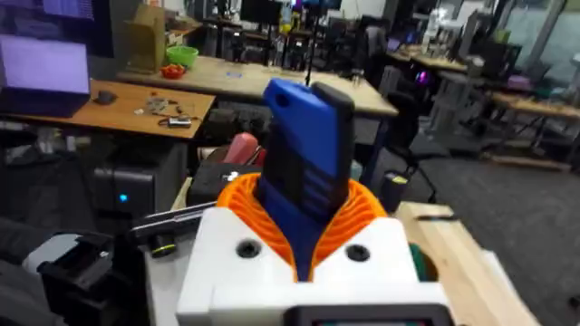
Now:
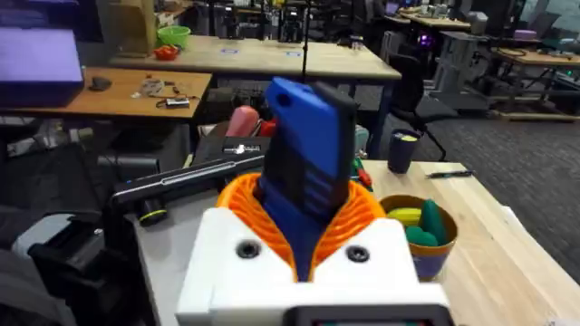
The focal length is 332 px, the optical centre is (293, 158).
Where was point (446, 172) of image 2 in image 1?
[433, 215]
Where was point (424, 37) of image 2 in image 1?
[422, 76]
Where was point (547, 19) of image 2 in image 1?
[540, 69]
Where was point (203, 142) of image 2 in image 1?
[202, 167]
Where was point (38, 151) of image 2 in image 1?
[40, 163]
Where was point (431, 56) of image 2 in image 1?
[428, 95]
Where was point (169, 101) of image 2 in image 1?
[171, 121]
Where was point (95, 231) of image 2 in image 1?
[101, 253]
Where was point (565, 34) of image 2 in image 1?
[557, 84]
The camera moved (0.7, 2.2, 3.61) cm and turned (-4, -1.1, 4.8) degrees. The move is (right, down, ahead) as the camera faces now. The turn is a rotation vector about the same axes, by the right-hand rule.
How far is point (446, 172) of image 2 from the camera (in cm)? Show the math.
In image 1: (433, 215)
Lens distortion: small
Without the rotation = (433, 215) rotated by (4, 1.1, -4.8) degrees = (443, 180)
Parallax in y = 180 − 172 = 8 px, too small to triangulate
Depth by eye ≈ 90.7 cm
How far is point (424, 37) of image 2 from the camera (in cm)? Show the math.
In image 1: (422, 76)
Lens distortion: small
Without the rotation = (422, 76) rotated by (4, 1.1, -4.8) degrees = (424, 39)
Parallax in y = 39 − 37 = 2 px, too small to triangulate
Depth by eye ≈ 430.8 cm
